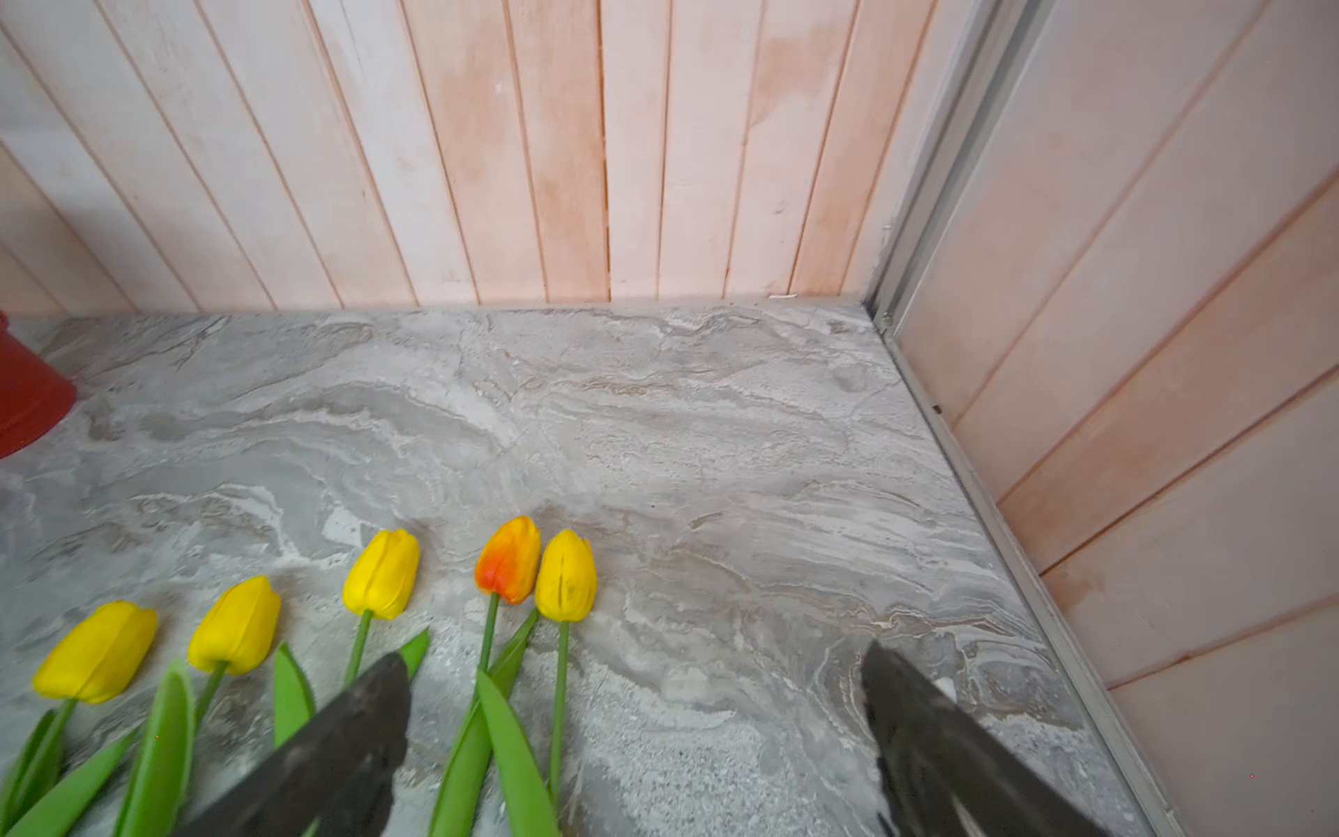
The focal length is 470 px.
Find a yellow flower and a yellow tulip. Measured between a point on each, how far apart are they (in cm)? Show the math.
Yellow flower: pixel (234, 635), depth ~ 24.1 cm
Yellow tulip: pixel (565, 591), depth ~ 25.0 cm
Difference across the image ~ 16.9 cm
Depth difference = 25.0 - 24.1 = 0.9 cm
Total distance = sqrt(difference across the image**2 + depth difference**2) = sqrt(16.9**2 + 0.9**2) = 16.9 cm
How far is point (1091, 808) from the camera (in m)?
0.214
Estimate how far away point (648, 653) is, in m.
0.258
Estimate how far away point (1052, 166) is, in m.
0.302
